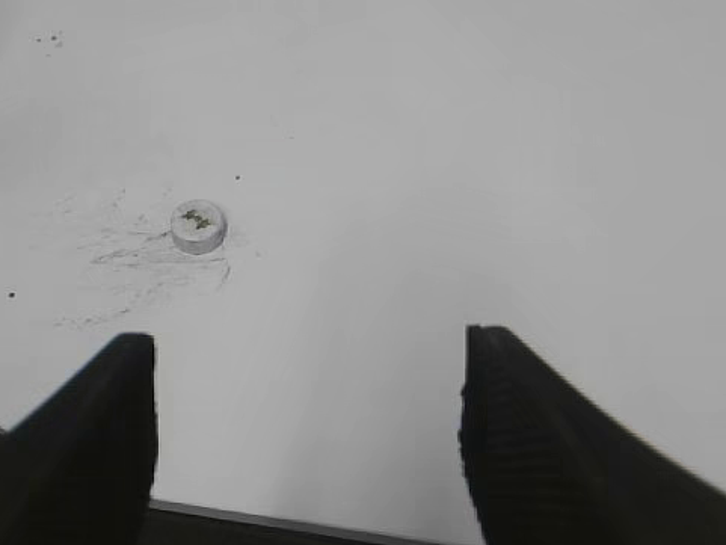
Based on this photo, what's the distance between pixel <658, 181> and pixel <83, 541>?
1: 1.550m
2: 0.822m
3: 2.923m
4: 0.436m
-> 4
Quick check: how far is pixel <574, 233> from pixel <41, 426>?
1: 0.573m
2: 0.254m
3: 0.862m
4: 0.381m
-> 4
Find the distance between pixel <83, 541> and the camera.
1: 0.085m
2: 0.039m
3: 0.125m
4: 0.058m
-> 1
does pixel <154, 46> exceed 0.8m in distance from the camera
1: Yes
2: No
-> 2
